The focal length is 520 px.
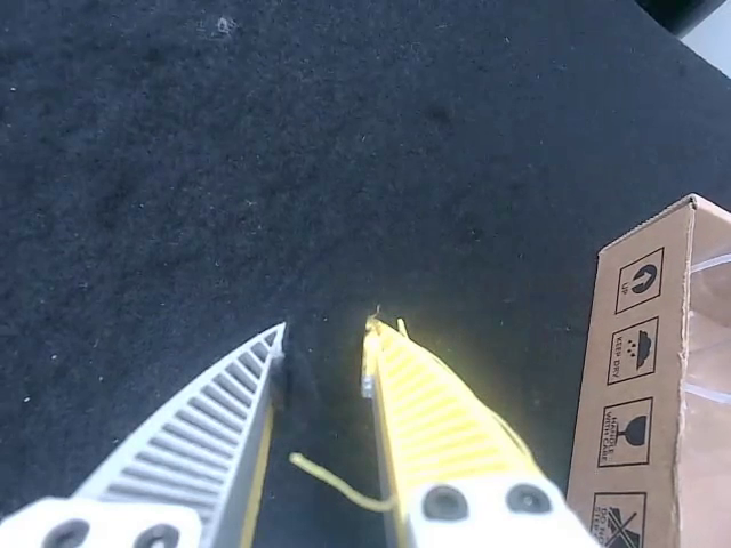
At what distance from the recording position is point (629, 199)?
0.282 m

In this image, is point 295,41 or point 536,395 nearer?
point 536,395

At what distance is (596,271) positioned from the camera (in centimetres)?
25.2

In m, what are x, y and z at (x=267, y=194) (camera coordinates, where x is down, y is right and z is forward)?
(-0.031, -0.036, 0.220)

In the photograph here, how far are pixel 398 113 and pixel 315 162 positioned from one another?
57mm

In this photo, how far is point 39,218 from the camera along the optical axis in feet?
0.617

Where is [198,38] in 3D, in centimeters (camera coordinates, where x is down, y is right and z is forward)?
(-10.9, -7.3, 24.8)

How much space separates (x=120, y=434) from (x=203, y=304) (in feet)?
0.166

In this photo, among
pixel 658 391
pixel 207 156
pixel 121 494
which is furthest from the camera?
pixel 207 156

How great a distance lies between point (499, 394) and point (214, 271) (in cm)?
12.3

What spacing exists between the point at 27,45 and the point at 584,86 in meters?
0.293

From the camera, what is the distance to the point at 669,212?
218 millimetres

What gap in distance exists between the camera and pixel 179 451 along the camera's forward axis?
92 mm

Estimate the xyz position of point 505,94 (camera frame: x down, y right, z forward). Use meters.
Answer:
(-0.097, 0.085, 0.292)

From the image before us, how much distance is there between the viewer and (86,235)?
0.624ft

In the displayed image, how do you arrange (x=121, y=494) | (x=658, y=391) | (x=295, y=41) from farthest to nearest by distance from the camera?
(x=295, y=41), (x=658, y=391), (x=121, y=494)

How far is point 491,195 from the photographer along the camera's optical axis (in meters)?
0.256

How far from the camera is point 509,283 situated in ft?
0.773

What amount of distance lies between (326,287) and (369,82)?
12.0 cm

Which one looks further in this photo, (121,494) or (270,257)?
(270,257)

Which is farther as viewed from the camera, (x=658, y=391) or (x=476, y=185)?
(x=476, y=185)

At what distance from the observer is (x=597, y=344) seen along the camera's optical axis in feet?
0.738

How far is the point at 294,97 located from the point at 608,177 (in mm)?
174
